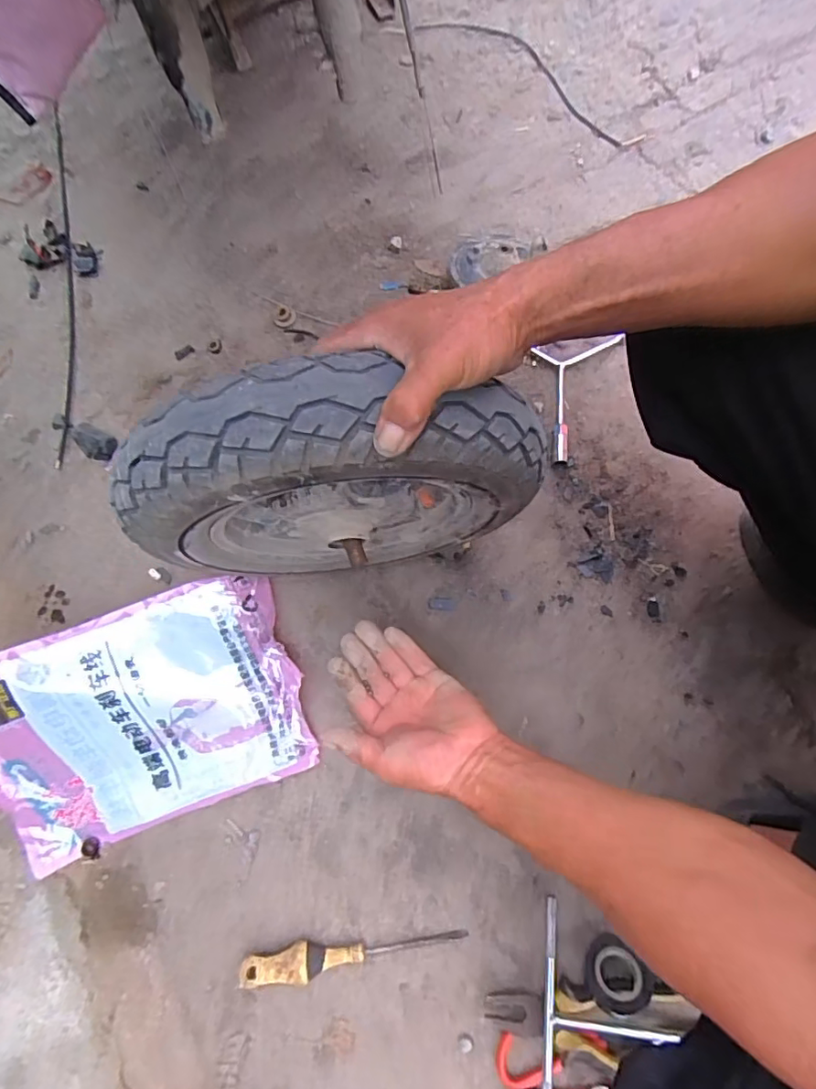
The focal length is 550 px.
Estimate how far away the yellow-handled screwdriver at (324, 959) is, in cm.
51.8
